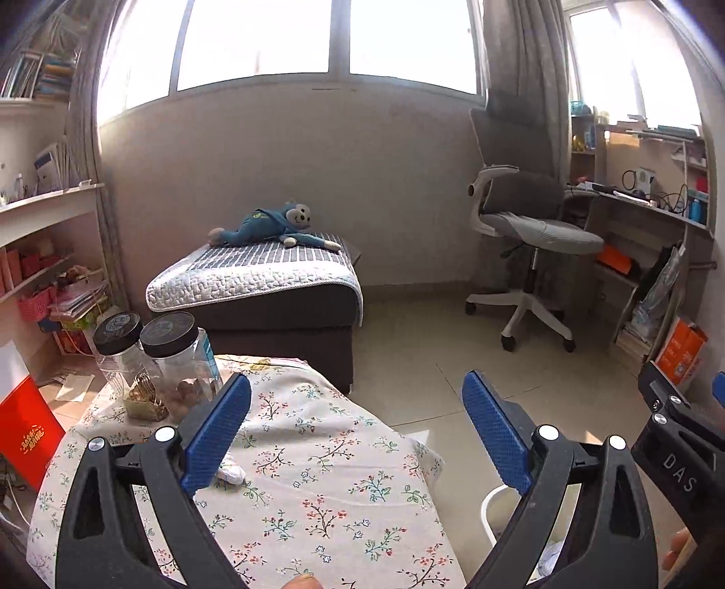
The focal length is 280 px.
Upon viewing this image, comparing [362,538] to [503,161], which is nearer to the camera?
[362,538]

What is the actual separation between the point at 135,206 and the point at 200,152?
426 millimetres

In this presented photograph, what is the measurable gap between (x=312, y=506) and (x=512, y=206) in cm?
126.6

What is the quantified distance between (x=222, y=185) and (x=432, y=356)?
1.107 m

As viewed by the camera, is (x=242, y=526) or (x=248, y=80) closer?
(x=242, y=526)

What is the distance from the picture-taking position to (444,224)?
4.244 ft

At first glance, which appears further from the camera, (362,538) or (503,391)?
(503,391)

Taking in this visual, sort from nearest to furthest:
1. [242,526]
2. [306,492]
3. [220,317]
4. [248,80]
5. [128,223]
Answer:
[242,526] < [306,492] < [220,317] < [248,80] < [128,223]

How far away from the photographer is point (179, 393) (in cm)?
33.6

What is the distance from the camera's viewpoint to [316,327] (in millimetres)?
679

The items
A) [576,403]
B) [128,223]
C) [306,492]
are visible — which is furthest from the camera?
[128,223]

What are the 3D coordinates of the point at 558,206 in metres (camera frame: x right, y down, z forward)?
(1.006, -0.468, 1.077)

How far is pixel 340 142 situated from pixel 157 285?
90.9cm

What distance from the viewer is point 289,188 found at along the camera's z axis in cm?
110.8

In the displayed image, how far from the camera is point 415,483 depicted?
292mm

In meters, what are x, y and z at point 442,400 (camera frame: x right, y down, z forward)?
(0.255, 0.301, 0.777)

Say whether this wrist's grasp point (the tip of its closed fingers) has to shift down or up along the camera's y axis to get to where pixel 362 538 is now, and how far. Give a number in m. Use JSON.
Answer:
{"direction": "down", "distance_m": 0.227}

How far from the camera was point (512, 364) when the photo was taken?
0.906 m

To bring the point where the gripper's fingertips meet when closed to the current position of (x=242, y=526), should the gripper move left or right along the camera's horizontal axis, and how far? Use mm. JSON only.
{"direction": "left", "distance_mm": 132}

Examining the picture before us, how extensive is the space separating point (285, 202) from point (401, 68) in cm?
87.1

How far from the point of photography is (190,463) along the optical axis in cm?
6.2

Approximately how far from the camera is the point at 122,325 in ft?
1.016

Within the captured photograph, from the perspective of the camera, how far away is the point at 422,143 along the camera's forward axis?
111.7cm

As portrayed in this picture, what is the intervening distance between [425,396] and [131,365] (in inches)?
29.77

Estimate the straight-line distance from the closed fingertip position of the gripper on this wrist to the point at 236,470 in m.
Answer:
0.278

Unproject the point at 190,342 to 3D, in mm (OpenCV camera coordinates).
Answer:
(-226, 58, 330)

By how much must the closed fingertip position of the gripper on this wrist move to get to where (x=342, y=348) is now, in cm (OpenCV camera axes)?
(-3.8, 9.1, 58.9)
